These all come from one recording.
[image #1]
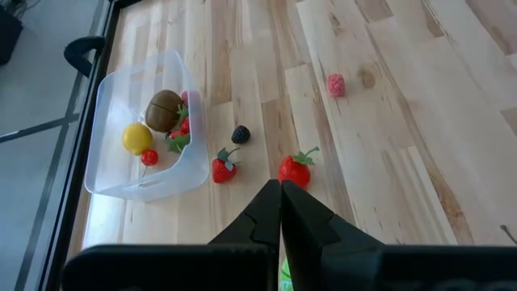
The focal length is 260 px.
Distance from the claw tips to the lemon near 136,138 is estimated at three hundred thirty millimetres.
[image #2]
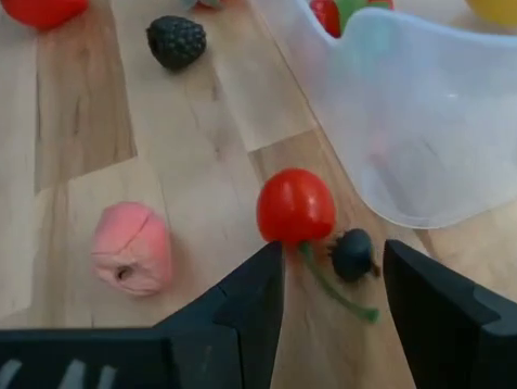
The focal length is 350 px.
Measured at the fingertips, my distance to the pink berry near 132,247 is sixty-two millimetres.
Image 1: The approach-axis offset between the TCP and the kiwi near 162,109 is two hundred ninety millimetres.
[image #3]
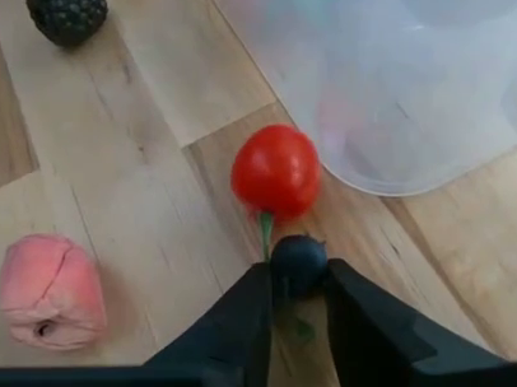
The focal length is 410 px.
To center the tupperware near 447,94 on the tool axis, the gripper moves forty-eight millimetres right and forty-four millimetres up.
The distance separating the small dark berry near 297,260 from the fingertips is nine millimetres.
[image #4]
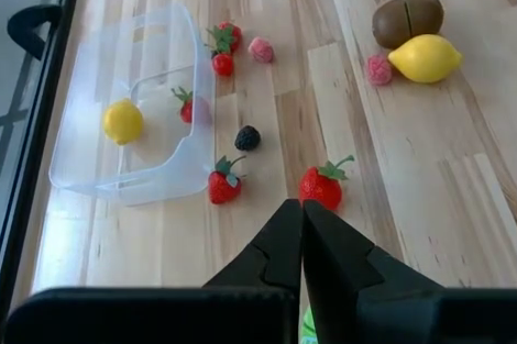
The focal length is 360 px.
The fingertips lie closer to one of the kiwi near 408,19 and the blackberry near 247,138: the blackberry.
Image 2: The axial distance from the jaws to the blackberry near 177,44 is eighty-one millimetres.
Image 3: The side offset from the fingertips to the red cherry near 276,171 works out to seven millimetres left.
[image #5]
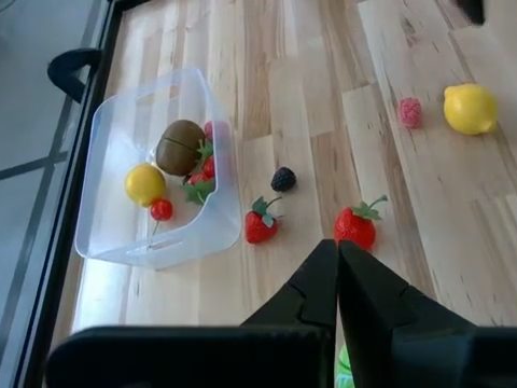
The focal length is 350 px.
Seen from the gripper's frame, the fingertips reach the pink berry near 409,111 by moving eighty-six millimetres right, eighteen millimetres up and two hundred fifty-three millimetres forward.
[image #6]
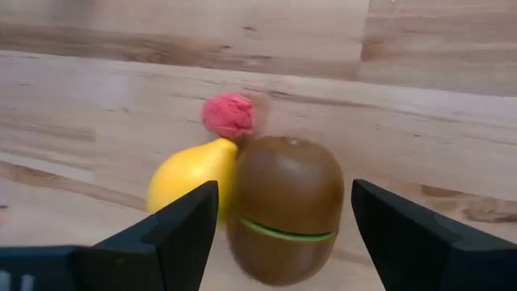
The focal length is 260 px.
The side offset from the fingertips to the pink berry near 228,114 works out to twenty-seven millimetres left.
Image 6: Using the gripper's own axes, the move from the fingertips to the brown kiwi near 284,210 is two millimetres left, two millimetres down and eleven millimetres back.
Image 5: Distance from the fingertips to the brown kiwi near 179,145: three hundred twenty-four millimetres.
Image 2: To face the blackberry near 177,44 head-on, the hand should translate seventy millimetres left and sixty-four millimetres up.
